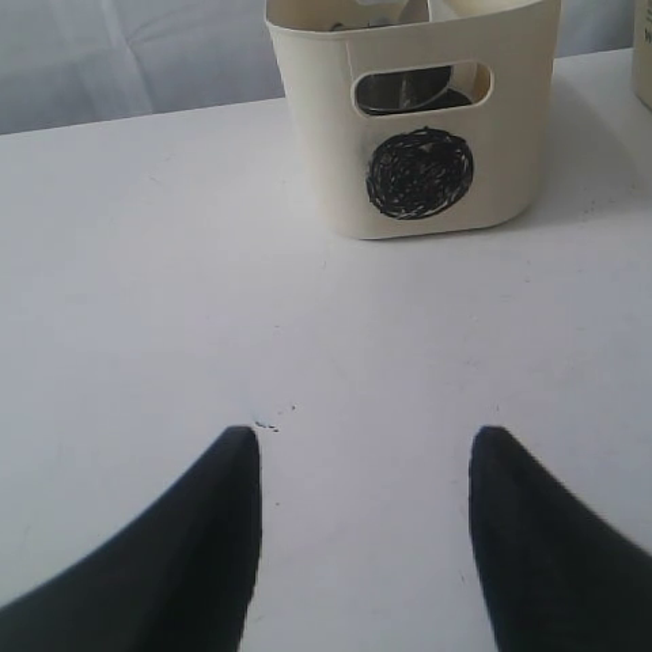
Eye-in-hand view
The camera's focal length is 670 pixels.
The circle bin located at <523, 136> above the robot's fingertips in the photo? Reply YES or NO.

YES

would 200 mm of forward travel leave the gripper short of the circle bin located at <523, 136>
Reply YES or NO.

YES

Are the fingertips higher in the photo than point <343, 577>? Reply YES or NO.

YES

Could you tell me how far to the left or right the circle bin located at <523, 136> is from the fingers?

Right 10.0 cm

